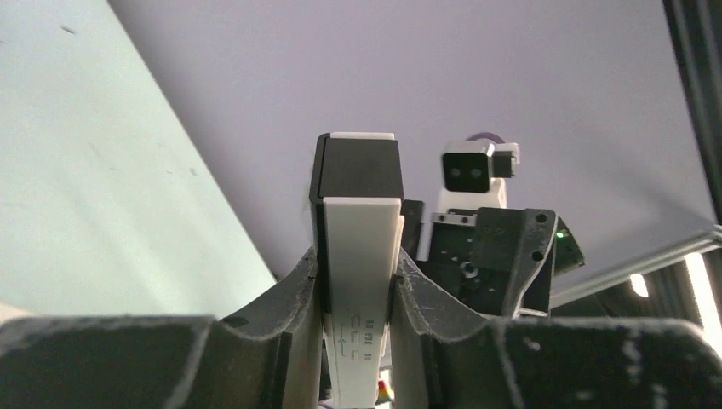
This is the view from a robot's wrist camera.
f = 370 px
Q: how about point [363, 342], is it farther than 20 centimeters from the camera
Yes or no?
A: no
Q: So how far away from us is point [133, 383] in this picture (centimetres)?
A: approximately 3.0 centimeters
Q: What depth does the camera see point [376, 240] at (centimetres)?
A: approximately 9.4 centimeters
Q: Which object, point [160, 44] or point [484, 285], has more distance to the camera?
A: point [160, 44]
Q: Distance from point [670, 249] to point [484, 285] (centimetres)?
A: approximately 79.2 centimeters
